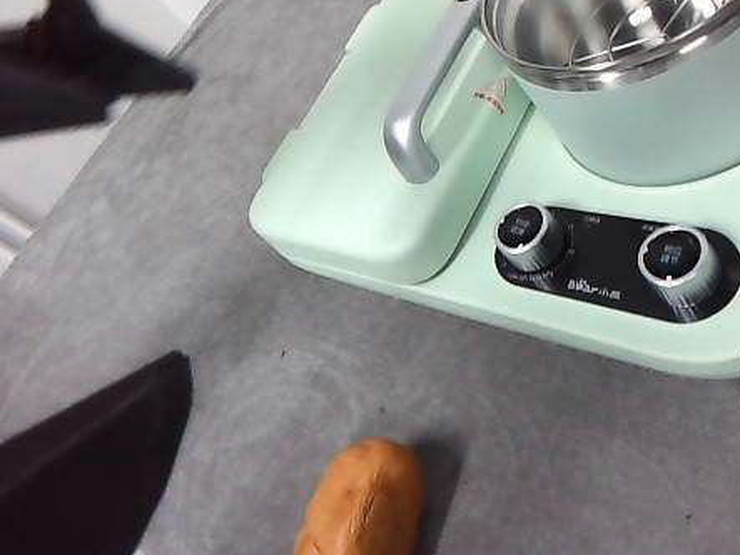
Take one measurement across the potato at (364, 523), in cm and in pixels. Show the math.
Physical size ≈ 6.0 cm
Edges: (307, 505), (417, 541)
Size in the image = √((417 - 307)² + (541 - 505)²) = 116 px
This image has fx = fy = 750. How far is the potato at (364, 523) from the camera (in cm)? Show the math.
Depth = focal length × physical size / size in the image = 750 × 6.0 / 116 = 38.8 cm
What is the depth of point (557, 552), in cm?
36.7
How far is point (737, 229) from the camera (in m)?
0.355
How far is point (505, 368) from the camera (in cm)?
44.1
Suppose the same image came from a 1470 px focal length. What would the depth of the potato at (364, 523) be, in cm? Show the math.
Depth = focal length × physical size / size in the image = 1470 × 6.0 / 116 = 76.0 cm
